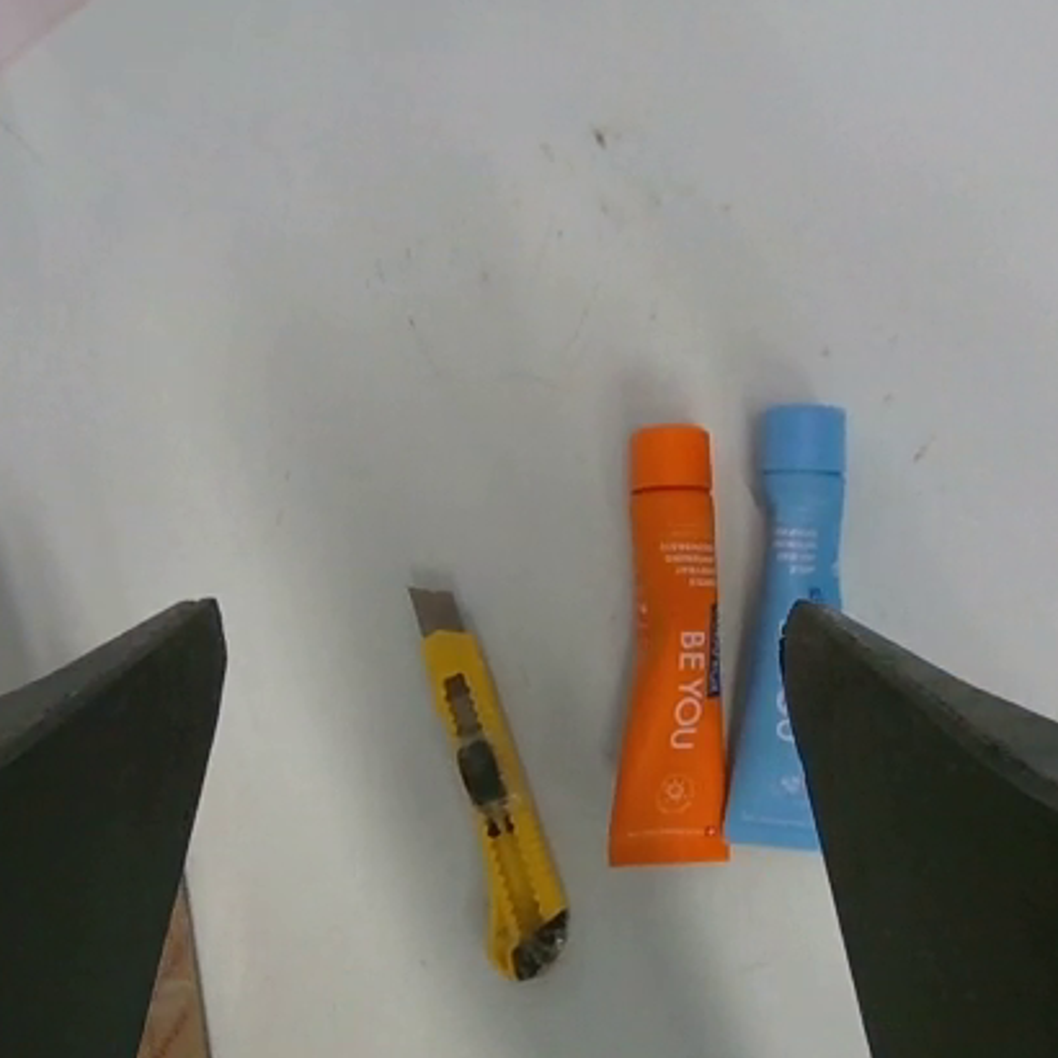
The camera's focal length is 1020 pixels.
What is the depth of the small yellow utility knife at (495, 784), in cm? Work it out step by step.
True span ≈ 13.8 cm
Edges: (455, 601), (537, 974)
Apparent span = sqrt((537 - 455)^2 + (974 - 601)^2) = 382 px
Depth = focal length * true span / apparent span = 1020 * 13.8 / 382 = 36.8 cm
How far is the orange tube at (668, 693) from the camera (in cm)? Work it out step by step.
True span ≈ 14.7 cm
Edges: (668, 427), (668, 863)
Apparent span = 863 - 427 = 436 px
Depth = focal length * true span / apparent span = 1020 * 14.7 / 436 = 34.4 cm
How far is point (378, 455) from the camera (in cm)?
43.1
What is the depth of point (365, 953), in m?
0.394
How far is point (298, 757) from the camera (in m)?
0.416
